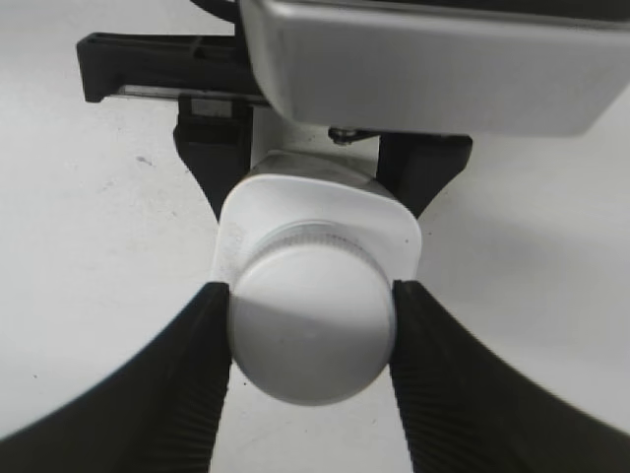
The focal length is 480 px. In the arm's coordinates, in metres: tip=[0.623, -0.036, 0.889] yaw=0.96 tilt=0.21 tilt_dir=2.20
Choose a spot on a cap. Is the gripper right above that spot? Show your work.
Cap: at (312, 330)
Where the gripper would land: (312, 320)
Offset right in the image ≈ -0.001 m
Offset up in the image ≈ 0.004 m
Image right, in the arm's axes = (cos(yaw), sin(yaw)) = (cos(0.96), sin(0.96)) = (0.574, 0.819)
Image up, in the arm's axes = (-sin(yaw), cos(yaw)) = (-0.819, 0.574)
Move = offset right · image right + offset up · image up = -0.001 · (0.574, 0.819) + 0.004 · (-0.819, 0.574) = (-0.004, 0.001) m
Goal = tip + move = (0.623, -0.036) + (-0.004, 0.001) = (0.619, -0.035) m
Length of the move = √((-0.004)² + 0.001²) = 0.004 m
Lined up (within 0.02 m)? 0.004 < 0.02, so yes
